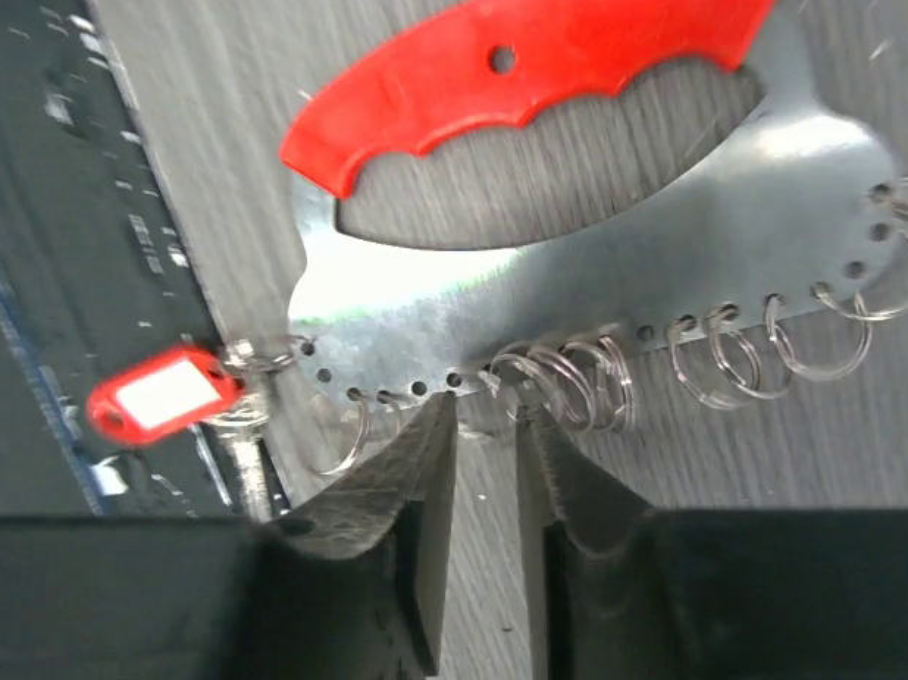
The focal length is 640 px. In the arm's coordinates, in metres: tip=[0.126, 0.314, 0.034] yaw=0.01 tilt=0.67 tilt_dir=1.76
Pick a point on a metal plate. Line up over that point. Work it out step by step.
Metal plate: pixel (752, 231)
Spot straight below the gripper: (494, 390)
Error right in the picture ≈ 0.060 m
Error up in the picture ≈ 0.041 m
Picture right, in the arm's axes = (cos(yaw), sin(yaw)) = (cos(0.01), sin(0.01)) = (1.000, 0.010)
Picture up, in the arm's axes = (-sin(yaw), cos(yaw)) = (-0.010, 1.000)
Move = error right * picture right + error up * picture up = 0.060 * (1.000, 0.010) + 0.041 * (-0.010, 1.000) = (0.060, 0.042) m
Goal = tip + move = (0.126, 0.314) + (0.060, 0.042) = (0.186, 0.356) m
Distance to move = sqrt(0.060^2 + 0.042^2) = 0.073 m
Lined up to begin with (within 0.02 m)? 0.073 >= 0.02, so no
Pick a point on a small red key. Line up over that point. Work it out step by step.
Small red key: pixel (177, 389)
Spot straight below the gripper: (494, 390)
Error right in the picture ≈ -0.090 m
Error up in the picture ≈ -0.004 m
Picture right, in the arm's axes = (cos(yaw), sin(yaw)) = (cos(0.01), sin(0.01)) = (1.000, 0.010)
Picture up, in the arm's axes = (-sin(yaw), cos(yaw)) = (-0.010, 1.000)
Move = error right * picture right + error up * picture up = -0.090 * (1.000, 0.010) + (-0.004) * (-0.010, 1.000) = (-0.090, -0.005) m
Goal = tip + move = (0.126, 0.314) + (-0.090, -0.005) = (0.036, 0.309) m
Distance to move = sqrt((-0.090)^2 + (-0.005)^2) = 0.090 m
Lined up to begin with (within 0.02 m)? 0.090 >= 0.02, so no
